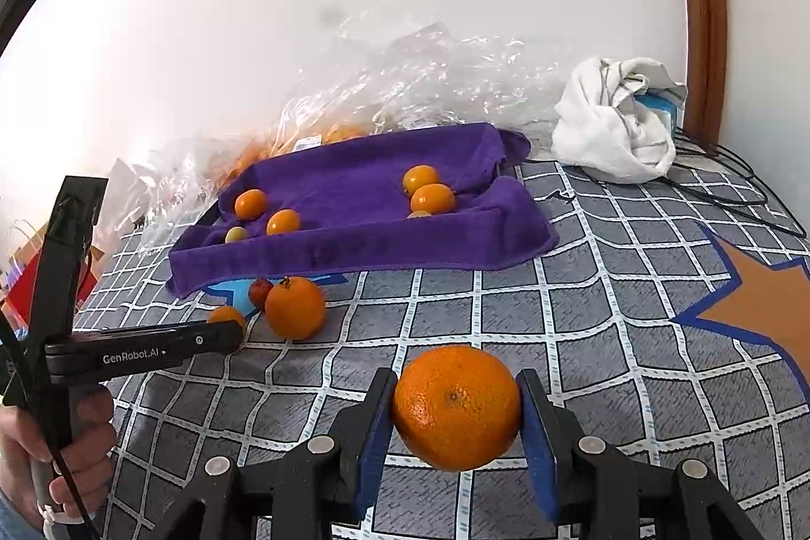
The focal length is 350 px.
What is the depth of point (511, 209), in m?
0.24
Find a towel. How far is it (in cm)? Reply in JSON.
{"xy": [345, 191], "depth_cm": 36.3}
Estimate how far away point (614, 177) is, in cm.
30.9
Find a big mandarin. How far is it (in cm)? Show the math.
Location: (456, 403)
Opposite edges: (401, 437), (512, 377)
Size in pixels = √((512 − 401)² + (437 − 377)²) = 126 px
Physical size ≈ 3.7 cm
Depth = focal length × physical size ÷ size in pixels = 350 × 3.7 ÷ 126 = 10.3 cm
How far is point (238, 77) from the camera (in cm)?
45.8
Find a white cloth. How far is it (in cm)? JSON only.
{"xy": [606, 132], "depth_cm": 28.3}
